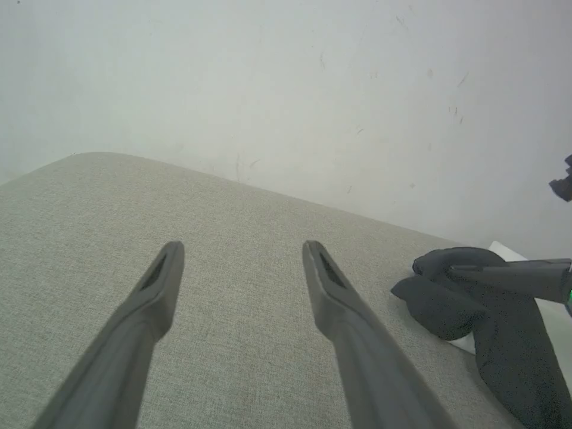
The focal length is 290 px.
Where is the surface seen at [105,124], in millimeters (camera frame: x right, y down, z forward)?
(-398, -198, 604)

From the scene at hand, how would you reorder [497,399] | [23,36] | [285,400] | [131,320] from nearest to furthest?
[131,320] → [285,400] → [497,399] → [23,36]

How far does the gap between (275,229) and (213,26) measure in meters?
0.39

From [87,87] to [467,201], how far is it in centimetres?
84.6

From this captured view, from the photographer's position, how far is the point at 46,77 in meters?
0.55

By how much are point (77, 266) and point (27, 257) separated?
0.157 feet

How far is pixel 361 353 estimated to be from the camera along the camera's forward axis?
0.07 m

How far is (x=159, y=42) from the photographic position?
518mm

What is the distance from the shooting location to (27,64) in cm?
54.2

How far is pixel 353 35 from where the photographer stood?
1.677 feet

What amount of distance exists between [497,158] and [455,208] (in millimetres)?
126

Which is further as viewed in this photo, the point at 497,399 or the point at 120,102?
the point at 120,102

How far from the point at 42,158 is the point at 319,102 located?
67.5 centimetres

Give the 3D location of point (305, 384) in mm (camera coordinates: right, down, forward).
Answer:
(15, 129, 226)

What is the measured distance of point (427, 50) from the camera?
0.52 m

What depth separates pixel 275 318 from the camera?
0.26 m

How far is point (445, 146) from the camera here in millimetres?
611

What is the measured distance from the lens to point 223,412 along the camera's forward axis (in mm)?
197

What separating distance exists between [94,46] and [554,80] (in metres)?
0.86

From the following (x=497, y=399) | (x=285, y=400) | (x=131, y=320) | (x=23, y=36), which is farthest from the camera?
(x=23, y=36)

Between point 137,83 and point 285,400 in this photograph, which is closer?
point 285,400

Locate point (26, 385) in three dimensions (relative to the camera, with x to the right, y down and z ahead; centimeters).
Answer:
(-16.9, 11.3, 17.1)

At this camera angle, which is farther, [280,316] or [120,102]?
[120,102]
